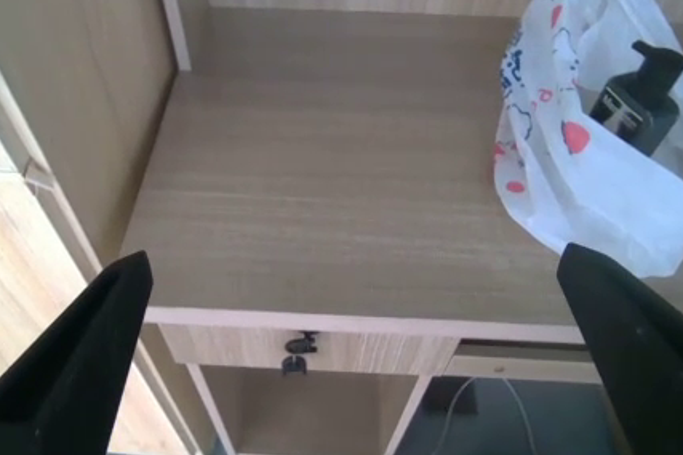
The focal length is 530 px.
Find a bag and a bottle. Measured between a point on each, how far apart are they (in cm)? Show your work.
Bag: pixel (600, 135), depth ≈ 41.0 cm
Bottle: pixel (632, 98), depth ≈ 45.0 cm
Offset across the image ≈ 6.7 cm
Depth offset = 45.0 − 41.0 = 4.0 cm
Straight-line distance = √(offset across the image² + depth offset²) = √(6.7² + 4.0²) = 7.8 cm
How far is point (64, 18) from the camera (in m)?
0.391
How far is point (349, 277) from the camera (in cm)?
46.1
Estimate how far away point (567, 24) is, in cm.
45.8
